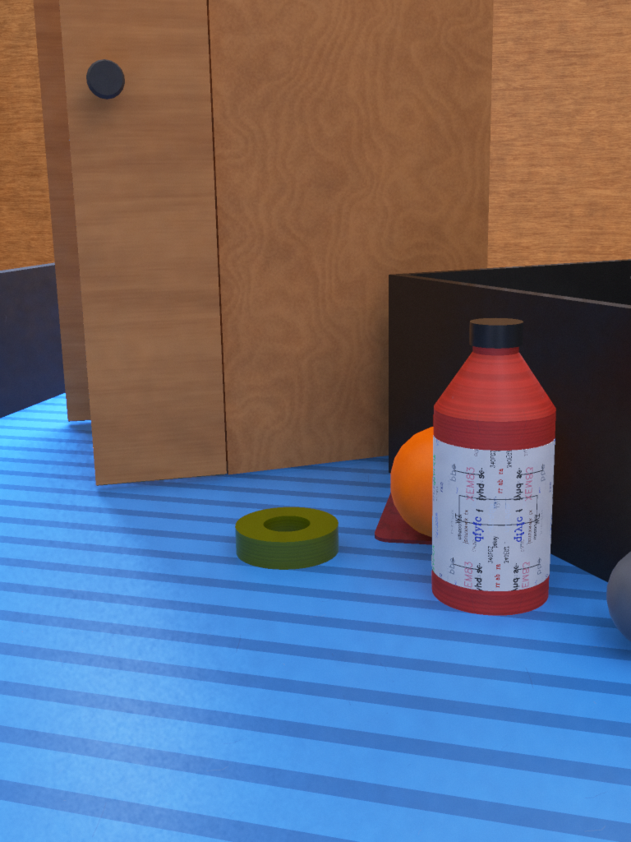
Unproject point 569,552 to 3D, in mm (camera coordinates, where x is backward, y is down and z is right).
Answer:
(-623, 85, 165)

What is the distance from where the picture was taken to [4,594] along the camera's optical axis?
592mm

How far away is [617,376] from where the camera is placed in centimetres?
56.4

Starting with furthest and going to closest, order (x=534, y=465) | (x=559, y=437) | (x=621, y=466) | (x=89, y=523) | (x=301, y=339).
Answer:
(x=301, y=339)
(x=89, y=523)
(x=559, y=437)
(x=621, y=466)
(x=534, y=465)

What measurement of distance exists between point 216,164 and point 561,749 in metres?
0.523

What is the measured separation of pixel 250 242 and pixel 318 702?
433mm

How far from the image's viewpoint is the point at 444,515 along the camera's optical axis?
0.554 meters

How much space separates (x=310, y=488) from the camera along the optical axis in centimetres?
79.1

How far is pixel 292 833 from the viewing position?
1.208 feet

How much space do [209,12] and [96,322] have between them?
0.254m

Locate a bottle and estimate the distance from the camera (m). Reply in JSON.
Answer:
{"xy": [493, 478], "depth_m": 0.531}

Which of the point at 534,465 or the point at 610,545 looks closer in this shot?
the point at 534,465

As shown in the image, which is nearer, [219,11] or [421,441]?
[421,441]

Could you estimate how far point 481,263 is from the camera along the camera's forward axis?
0.863 metres

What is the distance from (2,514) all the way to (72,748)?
34.9cm

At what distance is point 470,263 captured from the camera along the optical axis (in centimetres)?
85.9

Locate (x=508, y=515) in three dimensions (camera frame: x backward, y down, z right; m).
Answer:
(-0.536, 0.053, 0.108)

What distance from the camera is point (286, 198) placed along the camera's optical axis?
0.788m
